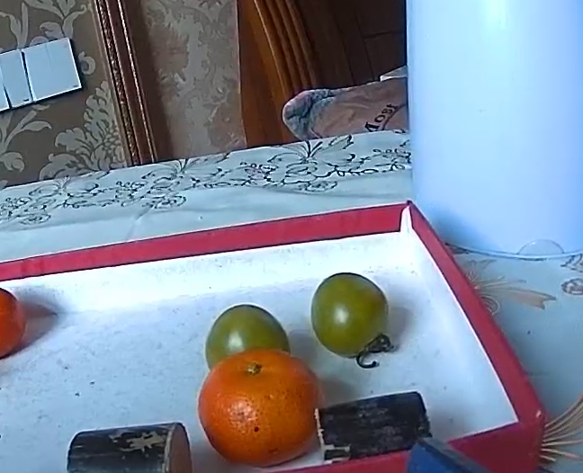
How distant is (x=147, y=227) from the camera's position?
1.588 ft

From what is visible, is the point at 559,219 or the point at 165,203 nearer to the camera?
the point at 559,219

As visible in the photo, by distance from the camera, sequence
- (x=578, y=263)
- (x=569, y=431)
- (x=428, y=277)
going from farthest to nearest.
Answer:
(x=578, y=263), (x=428, y=277), (x=569, y=431)

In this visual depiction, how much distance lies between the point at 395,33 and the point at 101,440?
1357 millimetres

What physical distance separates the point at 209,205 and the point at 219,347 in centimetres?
26.3

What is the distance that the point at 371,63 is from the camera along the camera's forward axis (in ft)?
4.486

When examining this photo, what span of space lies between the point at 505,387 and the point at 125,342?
0.189m

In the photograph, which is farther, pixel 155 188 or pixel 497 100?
pixel 155 188

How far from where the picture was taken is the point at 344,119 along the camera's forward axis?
3.728ft

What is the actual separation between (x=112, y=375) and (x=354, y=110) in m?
0.914

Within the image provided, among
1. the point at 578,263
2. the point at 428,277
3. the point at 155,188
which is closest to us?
the point at 428,277

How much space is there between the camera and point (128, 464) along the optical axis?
19.1 cm

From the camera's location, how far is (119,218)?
51.2cm

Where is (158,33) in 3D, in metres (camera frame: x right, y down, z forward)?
(-0.239, -0.381, 1.198)

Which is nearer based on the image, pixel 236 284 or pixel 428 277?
pixel 428 277

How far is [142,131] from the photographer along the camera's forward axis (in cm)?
116.0

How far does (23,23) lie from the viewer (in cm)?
97.9

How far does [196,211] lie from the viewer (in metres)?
0.506

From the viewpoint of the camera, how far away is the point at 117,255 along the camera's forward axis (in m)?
0.359

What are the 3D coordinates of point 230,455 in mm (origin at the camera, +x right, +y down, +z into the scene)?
(-20, 75, 221)

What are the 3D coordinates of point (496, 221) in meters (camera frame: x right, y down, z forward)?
(0.116, -0.009, 0.369)

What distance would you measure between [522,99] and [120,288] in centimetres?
24.4

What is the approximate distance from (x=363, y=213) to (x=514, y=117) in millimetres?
100
